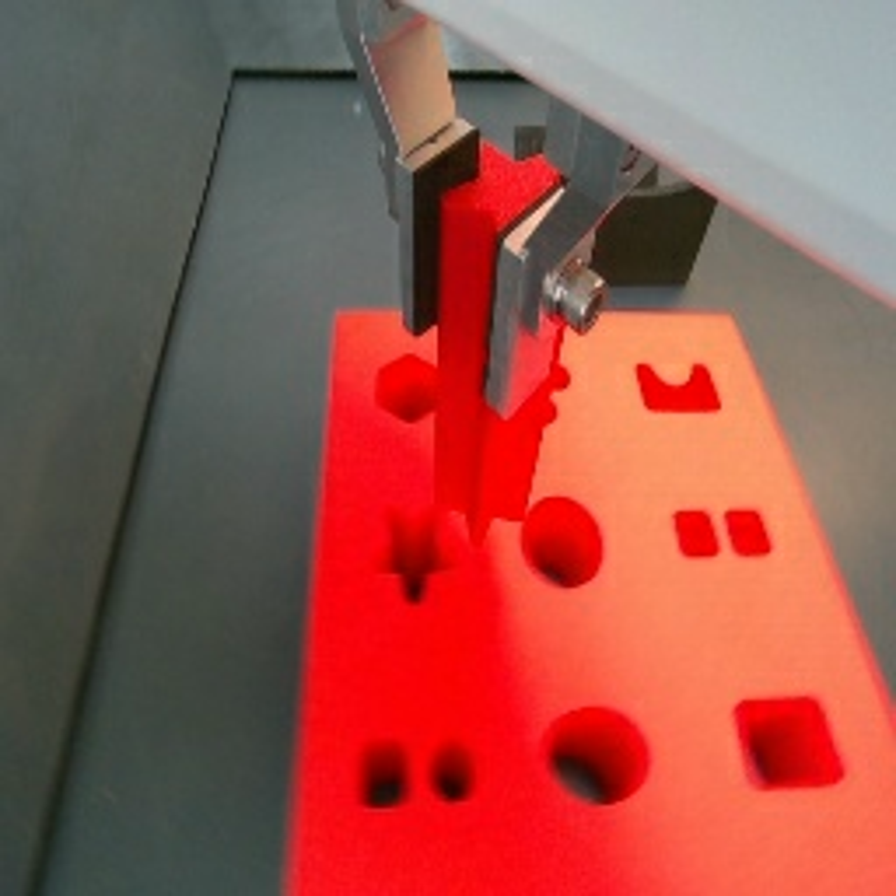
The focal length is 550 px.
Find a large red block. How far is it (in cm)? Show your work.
Pixel: (663, 680)
Edge pixels: (313, 603), (848, 603)
Span in the image = 848 − 313 = 535 px
Real span ≈ 23.0 cm
Distance from the camera = focal length × real span ÷ span in the image = 550 × 23.0 ÷ 535 = 23.6 cm
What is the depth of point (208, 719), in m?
0.252
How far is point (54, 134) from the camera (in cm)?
33.1
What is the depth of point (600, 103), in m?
0.074
